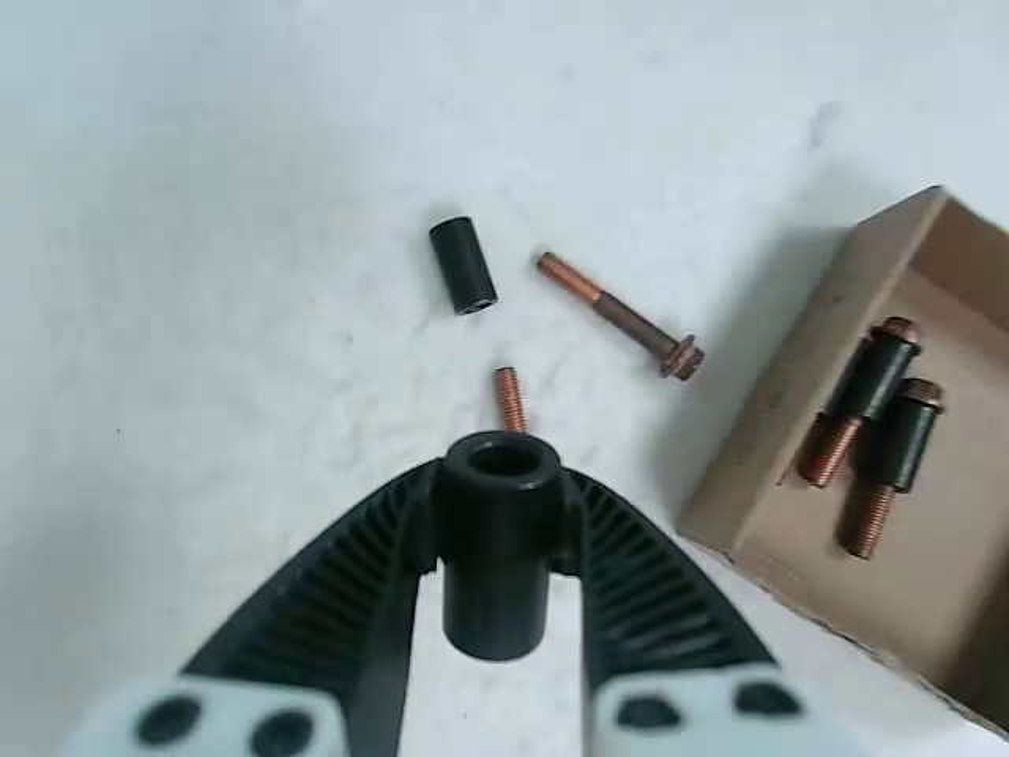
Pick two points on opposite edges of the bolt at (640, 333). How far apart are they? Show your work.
True size ≈ 6.8 cm
Edge pixels: (546, 277), (696, 367)
Size in the image = √((696 - 546)² + (367 - 277)²) = 175 px
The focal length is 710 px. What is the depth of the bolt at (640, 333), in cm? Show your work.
Distance from the camera = focal length · true size / size in the image = 710 · 6.8 / 175 = 27.6 cm
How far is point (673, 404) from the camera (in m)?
0.283
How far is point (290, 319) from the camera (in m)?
0.270
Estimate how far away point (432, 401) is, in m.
0.273
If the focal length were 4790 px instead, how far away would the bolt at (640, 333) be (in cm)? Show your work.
Distance from the camera = focal length · true size / size in the image = 4790 · 6.8 / 175 = 186.1 cm
